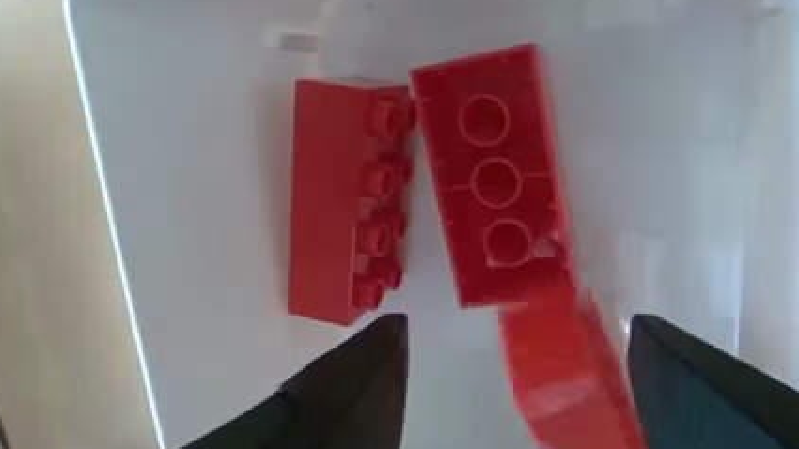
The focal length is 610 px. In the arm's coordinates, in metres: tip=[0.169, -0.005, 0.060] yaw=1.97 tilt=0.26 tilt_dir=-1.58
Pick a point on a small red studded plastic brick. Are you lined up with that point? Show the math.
Small red studded plastic brick: at (563, 359)
Spot straight below the gripper: (559, 266)
Error right in the picture ≈ 0.002 m
Error up in the picture ≈ -0.024 m
Picture right, in the arm's axes = (cos(yaw), sin(yaw)) = (cos(1.97), sin(1.97)) = (-0.389, 0.921)
Picture up, in the arm's axes = (-sin(yaw), cos(yaw)) = (-0.921, -0.389)
Move = error right × picture right + error up × picture up = 0.002 × (-0.389, 0.921) + (-0.024) × (-0.921, -0.389) = (0.021, 0.011) m
Goal = tip + move = (0.169, -0.005) + (0.021, 0.011) = (0.190, 0.006) m
Distance to move = √(0.021² + 0.011²) = 0.024 m
Lined up (within 0.02 m)? 0.024 ≥ 0.02, so no
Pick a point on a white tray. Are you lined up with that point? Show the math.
White tray: at (704, 6)
Spot straight below the gripper: (559, 266)
Error right in the picture ≈ 0.033 m
Error up in the picture ≈ 0.065 m
Picture right, in the arm's axes = (cos(yaw), sin(yaw)) = (cos(1.97), sin(1.97)) = (-0.389, 0.921)
Picture up, in the arm's axes = (-sin(yaw), cos(yaw)) = (-0.921, -0.389)
Move = error right × picture right + error up × picture up = 0.033 × (-0.389, 0.921) + 0.065 × (-0.921, -0.389) = (-0.073, 0.005) m
Goal = tip + move = (0.169, -0.005) + (-0.073, 0.005) = (0.096, 0.000) m
Distance to move = √((-0.073)² + 0.005²) = 0.073 m
Lined up (within 0.02 m)? 0.073 ≥ 0.02, so no
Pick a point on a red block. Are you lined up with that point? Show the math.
Red block: at (352, 113)
Spot straight below the gripper: (559, 266)
Error right in the picture ≈ -0.053 m
Error up in the picture ≈ 0.040 m
Picture right, in the arm's axes = (cos(yaw), sin(yaw)) = (cos(1.97), sin(1.97)) = (-0.389, 0.921)
Picture up, in the arm's axes = (-sin(yaw), cos(yaw)) = (-0.921, -0.389)
Move = error right × picture right + error up × picture up = -0.053 × (-0.389, 0.921) + 0.040 × (-0.921, -0.389) = (-0.016, -0.064) m
Goal = tip + move = (0.169, -0.005) + (-0.016, -0.064) = (0.153, -0.069) m
Distance to move = √((-0.016)² + (-0.064)²) = 0.066 m
Lined up (within 0.02 m)? 0.066 ≥ 0.02, so no
